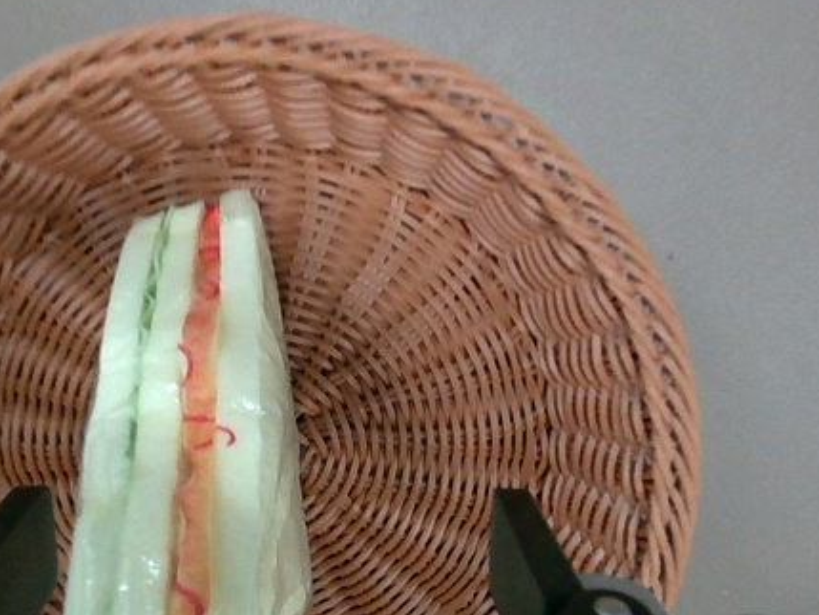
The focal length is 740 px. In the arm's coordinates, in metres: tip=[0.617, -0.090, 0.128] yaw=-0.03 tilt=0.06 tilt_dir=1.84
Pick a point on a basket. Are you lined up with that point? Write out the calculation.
Basket: pixel (520, 270)
Where the gripper would land: (295, 414)
Offset right in the picture ≈ 0.078 m
Offset up in the picture ≈ 0.037 m
Picture right, in the arm's axes = (cos(yaw), sin(yaw)) = (cos(-0.03), sin(-0.03)) = (1.000, -0.030)
Picture up, in the arm's axes = (-sin(yaw), cos(yaw)) = (0.030, 1.000)
Move = offset right * picture right + offset up * picture up = 0.078 * (1.000, -0.030) + 0.037 * (0.030, 1.000) = (0.079, 0.035) m
Goal = tip + move = (0.617, -0.090) + (0.079, 0.035) = (0.696, -0.055) m
Length of the move = sqrt(0.079^2 + 0.035^2) = 0.086 m
Lined up (within 0.02 m)? 0.086 >= 0.02, so no
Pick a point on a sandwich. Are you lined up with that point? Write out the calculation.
Sandwich: pixel (184, 453)
Where the gripper would land: (295, 414)
Offset right in the picture ≈ -0.028 m
Offset up in the picture ≈ -0.002 m
Picture right, in the arm's axes = (cos(yaw), sin(yaw)) = (cos(-0.03), sin(-0.03)) = (1.000, -0.030)
Picture up, in the arm's axes = (-sin(yaw), cos(yaw)) = (0.030, 1.000)
Move = offset right * picture right + offset up * picture up = -0.028 * (1.000, -0.030) + (-0.002) * (0.030, 1.000) = (-0.028, -0.001) m
Goal = tip + move = (0.617, -0.090) + (-0.028, -0.001) = (0.589, -0.091) m
Length of the move = sqrt((-0.028)^2 + (-0.001)^2) = 0.028 m
Lined up (within 0.02 m)? 0.028 >= 0.02, so no
